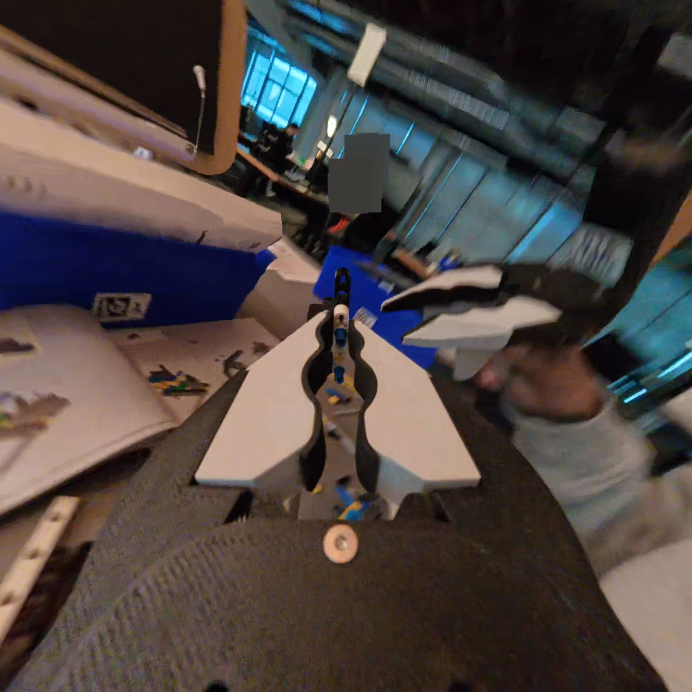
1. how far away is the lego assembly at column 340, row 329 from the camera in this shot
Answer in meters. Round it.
0.13 meters
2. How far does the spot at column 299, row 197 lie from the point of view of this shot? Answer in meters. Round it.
2.46 meters
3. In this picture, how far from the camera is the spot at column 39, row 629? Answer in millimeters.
117 millimeters
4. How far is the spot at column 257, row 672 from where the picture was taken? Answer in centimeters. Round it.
4 centimeters
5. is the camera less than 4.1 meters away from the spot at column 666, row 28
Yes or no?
Yes
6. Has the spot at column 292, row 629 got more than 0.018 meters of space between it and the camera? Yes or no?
Yes
